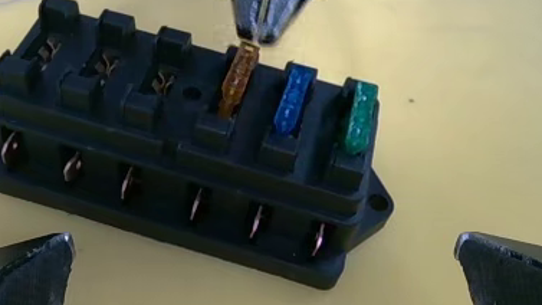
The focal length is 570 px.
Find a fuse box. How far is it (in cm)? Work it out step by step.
Position in the image: (186, 173)
Opposite edges: (164, 241), (217, 51)
Size in the image = sqrt((217 - 164)^2 + (241 - 51)^2) = 197 px
Real size ≈ 5.0 cm
Distance = focal length * real size / size in the image = 570 * 5.0 / 197 = 14.5 cm
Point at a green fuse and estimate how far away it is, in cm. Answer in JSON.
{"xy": [357, 117], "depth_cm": 13.0}
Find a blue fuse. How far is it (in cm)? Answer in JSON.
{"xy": [292, 98], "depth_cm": 13.2}
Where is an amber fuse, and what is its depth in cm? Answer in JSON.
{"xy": [239, 81], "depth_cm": 13.3}
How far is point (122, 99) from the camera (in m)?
0.131
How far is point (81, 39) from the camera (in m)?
0.146
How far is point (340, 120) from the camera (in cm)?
13.8
